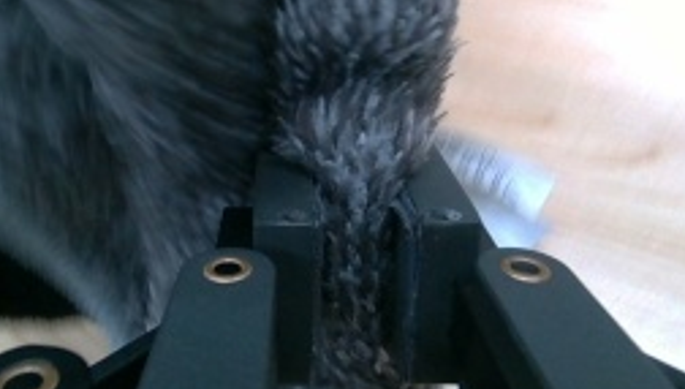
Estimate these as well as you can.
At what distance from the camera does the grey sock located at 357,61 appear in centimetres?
8.2 centimetres
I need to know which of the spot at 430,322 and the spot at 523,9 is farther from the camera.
The spot at 523,9
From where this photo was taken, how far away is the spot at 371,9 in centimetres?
7.9 centimetres
